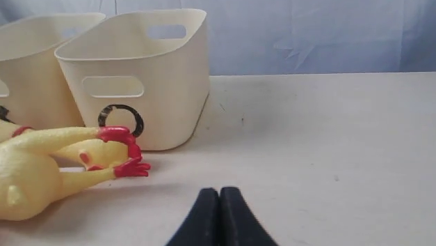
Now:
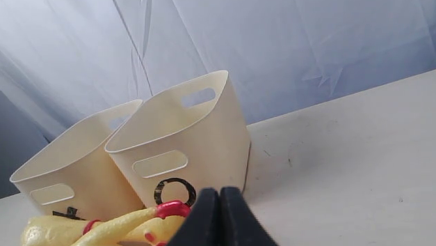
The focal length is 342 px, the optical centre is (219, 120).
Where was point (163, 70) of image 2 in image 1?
out of view
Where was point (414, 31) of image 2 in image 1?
[389, 31]
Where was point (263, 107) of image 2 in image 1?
[227, 62]
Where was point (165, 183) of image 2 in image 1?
[114, 108]
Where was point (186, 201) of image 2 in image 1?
[133, 130]
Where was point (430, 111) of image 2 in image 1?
[381, 109]
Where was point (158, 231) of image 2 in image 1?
[96, 153]
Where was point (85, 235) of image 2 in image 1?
[14, 138]
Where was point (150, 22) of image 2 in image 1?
out of view
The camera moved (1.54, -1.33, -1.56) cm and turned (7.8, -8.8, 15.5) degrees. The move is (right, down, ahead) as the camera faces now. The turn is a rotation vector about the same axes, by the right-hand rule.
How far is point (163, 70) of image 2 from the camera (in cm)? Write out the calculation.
In image 1: out of view, so can't triangulate
Estimated depth ≈ 87.9 cm
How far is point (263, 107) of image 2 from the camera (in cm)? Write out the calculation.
In image 1: (227, 62)
Lens distortion: small
Corrected for the turn = (227, 62) rotated by (-7.8, 8.8, -15.5) degrees = (269, 101)
Disparity in x = 269 − 263 = 6 px, too small to triangulate
Estimated depth ≈ 87.6 cm
